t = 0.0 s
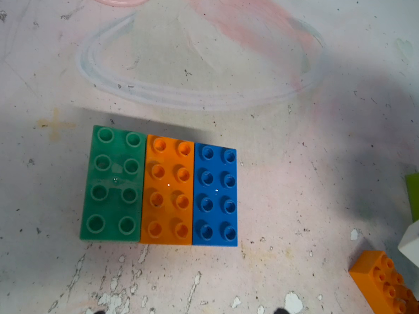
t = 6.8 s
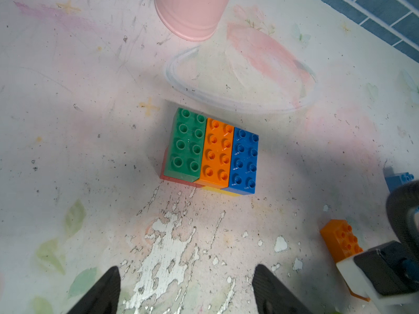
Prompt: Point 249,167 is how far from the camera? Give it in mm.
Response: Approx. 192 mm.

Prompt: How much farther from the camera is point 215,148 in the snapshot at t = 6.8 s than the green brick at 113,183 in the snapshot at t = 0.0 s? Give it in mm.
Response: 50 mm.

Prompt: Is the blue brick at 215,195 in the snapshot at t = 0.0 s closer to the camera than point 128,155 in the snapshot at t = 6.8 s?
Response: Yep.

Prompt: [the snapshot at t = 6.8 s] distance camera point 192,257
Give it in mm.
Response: Approx. 185 mm.

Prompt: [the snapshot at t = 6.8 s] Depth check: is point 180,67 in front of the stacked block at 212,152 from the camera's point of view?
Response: Nope.

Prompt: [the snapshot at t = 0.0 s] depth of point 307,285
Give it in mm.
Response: Approx. 211 mm.

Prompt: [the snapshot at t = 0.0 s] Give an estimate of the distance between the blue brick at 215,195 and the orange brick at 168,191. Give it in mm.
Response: Approx. 32 mm.

